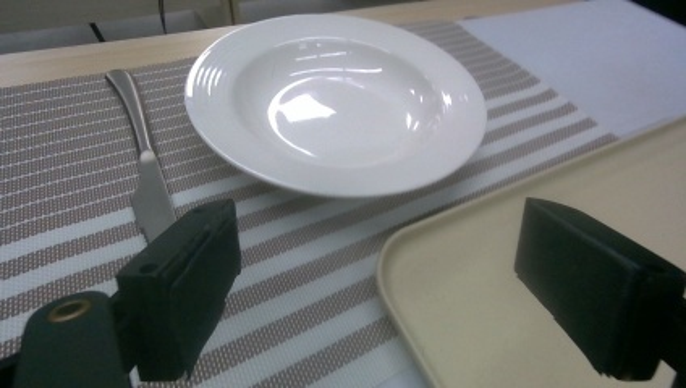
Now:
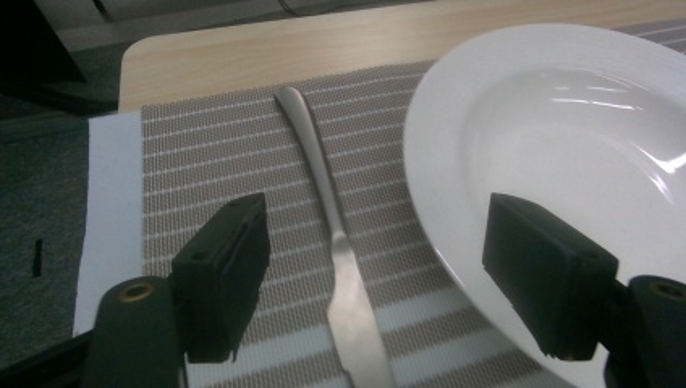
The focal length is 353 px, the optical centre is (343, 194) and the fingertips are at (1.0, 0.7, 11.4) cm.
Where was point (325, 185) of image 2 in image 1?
[142, 127]
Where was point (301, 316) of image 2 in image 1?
[111, 205]
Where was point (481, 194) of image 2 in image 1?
[258, 124]
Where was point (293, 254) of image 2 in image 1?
[110, 170]
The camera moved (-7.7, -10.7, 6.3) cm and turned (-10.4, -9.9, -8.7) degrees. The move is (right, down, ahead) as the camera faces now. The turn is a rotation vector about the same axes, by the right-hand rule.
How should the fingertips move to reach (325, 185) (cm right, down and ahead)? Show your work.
Match in image 1: (142, 127)
Lens distortion: small
With the camera's turn undone = (142, 127) rotated by (10.4, 9.9, 8.7) degrees = (224, 40)
Parallax in y = 40 - 185 = -145 px
Pixels from centre = 40 - 194 = -154 px
Depth = (focal length × move down - pixels from centre × move ahead) / parallax = (353 × (-10.7) - (-154) × 6.3) / (-145) = (-3777.1 - (-970.2)) / (-145) = -2806.9 / (-145) = 19.4 cm
Right of the camera = (x - centre x) × depth / focal length = (325 - 343) × 19.4 / 353 = -1.0 cm
Down from the camera = (y - centre y) × depth / focal length = (185 - 194) × 19.4 / 353 = -0.5 cm
From the fingertips = (right, down, depth) - fingertips = (-1.0, -0.5, 19.4) - (1.0, 0.7, 11.4) = (-2.0, -1.2, 8.0) cm
Between the fingers? no
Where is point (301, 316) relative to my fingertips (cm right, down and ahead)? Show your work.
Match in image 1: (111, 205)
Lens distortion: small
With the camera's turn undone = (111, 205) rotated by (10.4, 9.9, 8.7) degrees = (192, 114)
Parallax in y = 114 - 316 = -202 px
Pixels from centre = 114 - 194 = -80 px
Depth = (focal length × move down - pixels from centre × move ahead) / parallax = (353 × (-10.7) - (-80) × 6.3) / (-202) = (-3777.1 - (-504)) / (-202) = -3273.1 / (-202) = 16.2 cm
Right of the camera = (x - centre x) × depth / focal length = (301 - 343) × 16.2 / 353 = -1.9 cm
Down from the camera = (y - centre y) × depth / focal length = (316 - 194) × 16.2 / 353 = 5.6 cm
From the fingertips = (right, down, depth) - fingertips = (-1.9, 5.6, 16.2) - (1.0, 0.7, 11.4) = (-2.9, 4.9, 4.8) cm
Between the fingers? no
